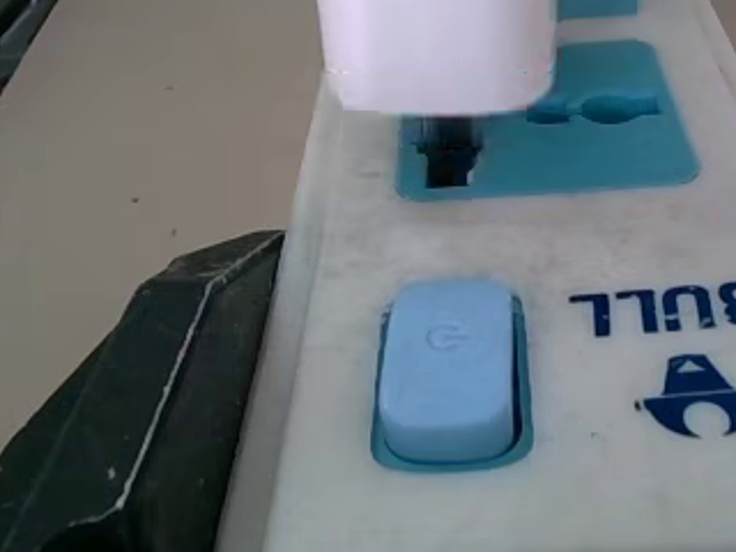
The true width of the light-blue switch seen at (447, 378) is 1.1 cm.
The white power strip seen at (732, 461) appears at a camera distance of 6.7 cm.
